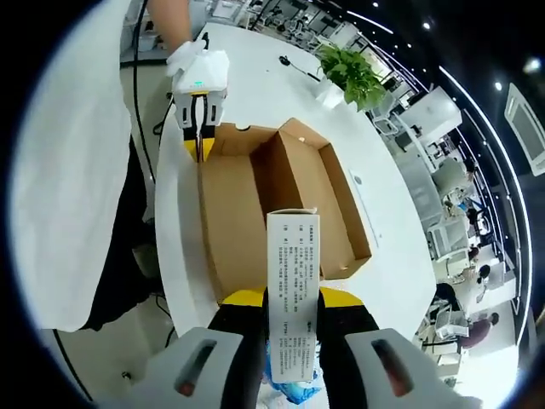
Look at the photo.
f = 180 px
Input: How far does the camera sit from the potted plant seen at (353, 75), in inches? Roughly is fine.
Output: Around 22 inches
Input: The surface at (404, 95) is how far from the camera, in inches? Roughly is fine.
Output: Around 162 inches
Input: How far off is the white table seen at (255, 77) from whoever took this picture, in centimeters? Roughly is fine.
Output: Around 58 centimeters
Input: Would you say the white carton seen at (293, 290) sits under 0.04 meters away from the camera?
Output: No
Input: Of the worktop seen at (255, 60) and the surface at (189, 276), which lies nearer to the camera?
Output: The surface at (189, 276)
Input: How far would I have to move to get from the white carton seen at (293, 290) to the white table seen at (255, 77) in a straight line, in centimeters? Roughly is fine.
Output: Around 77 centimeters
